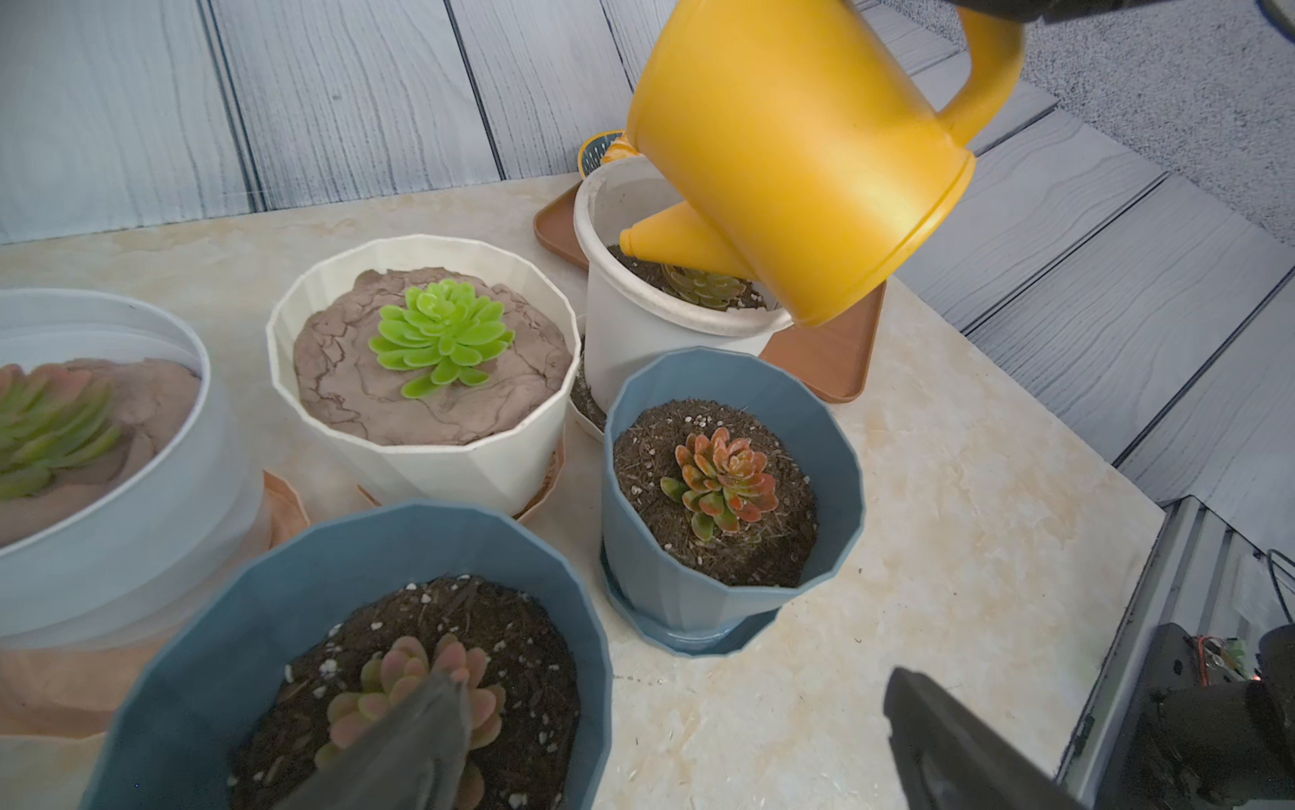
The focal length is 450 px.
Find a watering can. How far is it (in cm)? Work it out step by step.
Pixel: (791, 161)
Edges: (646, 66), (962, 195)
Size in pixels = sqrt((962 - 646)^2 + (195 - 66)^2) = 341 px
True size ≈ 12.2 cm
Distance from the camera = focal length * true size / size in pixels = 450 * 12.2 / 341 = 16.1 cm
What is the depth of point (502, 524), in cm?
17.9
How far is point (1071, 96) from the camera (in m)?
0.483
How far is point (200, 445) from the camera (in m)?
0.177
